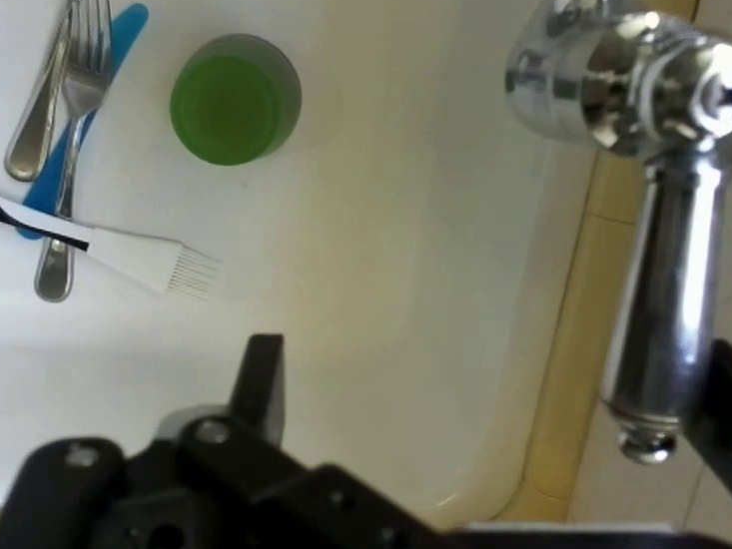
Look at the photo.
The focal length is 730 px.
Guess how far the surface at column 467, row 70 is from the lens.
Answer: ~483 mm
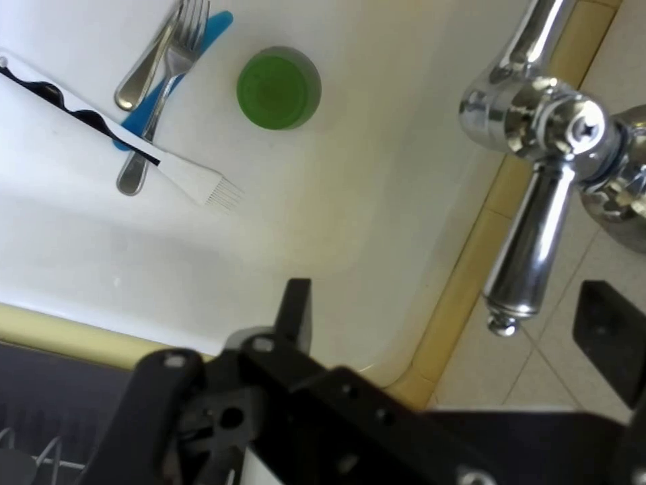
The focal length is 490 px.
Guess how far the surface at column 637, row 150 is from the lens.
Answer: ~212 mm
